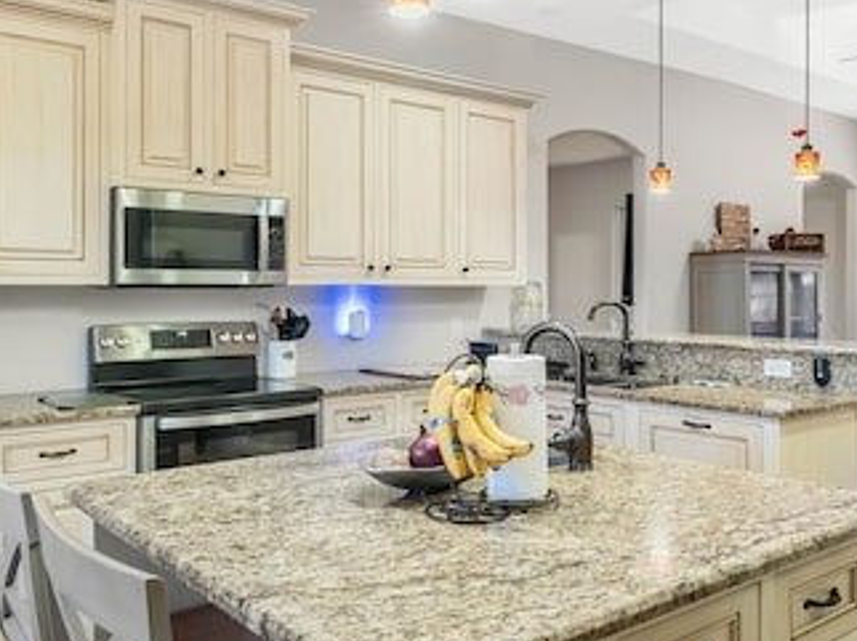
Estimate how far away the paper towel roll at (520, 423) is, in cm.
162.8
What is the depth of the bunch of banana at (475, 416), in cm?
157.7
